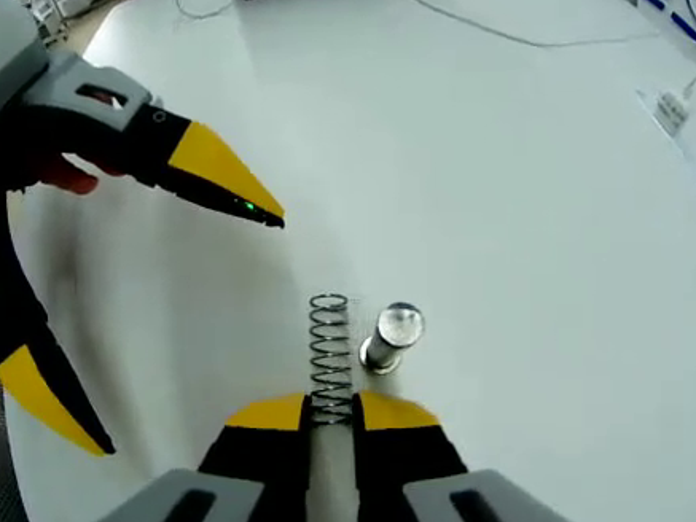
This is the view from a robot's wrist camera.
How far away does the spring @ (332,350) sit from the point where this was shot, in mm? It's about 130 millimeters away.
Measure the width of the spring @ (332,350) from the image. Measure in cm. I'd say 1.5 centimeters.
